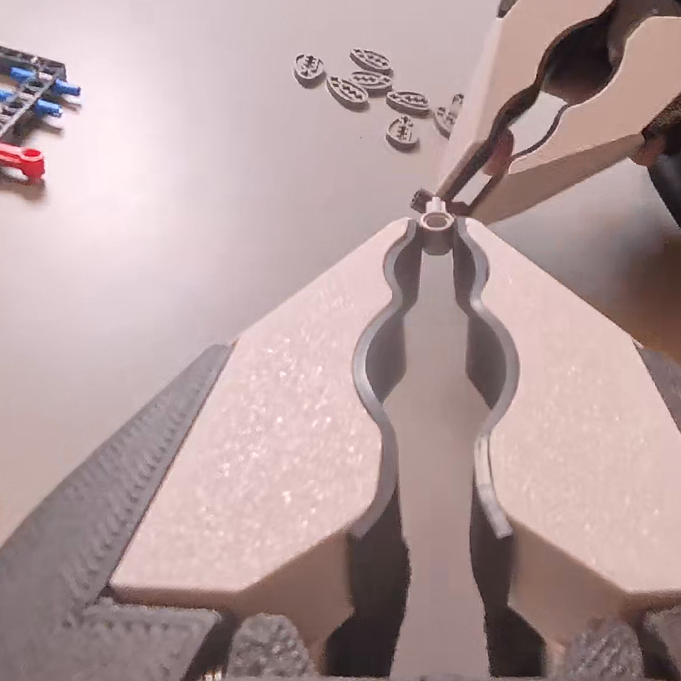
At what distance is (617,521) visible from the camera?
0.226 feet

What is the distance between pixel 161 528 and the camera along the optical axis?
0.248 ft

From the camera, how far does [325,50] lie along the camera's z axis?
1.119 ft

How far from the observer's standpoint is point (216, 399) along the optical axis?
0.09m

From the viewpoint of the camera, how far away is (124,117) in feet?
0.90

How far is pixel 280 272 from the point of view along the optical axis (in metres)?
0.24

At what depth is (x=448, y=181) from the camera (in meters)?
0.21

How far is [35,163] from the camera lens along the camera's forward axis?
23.5cm
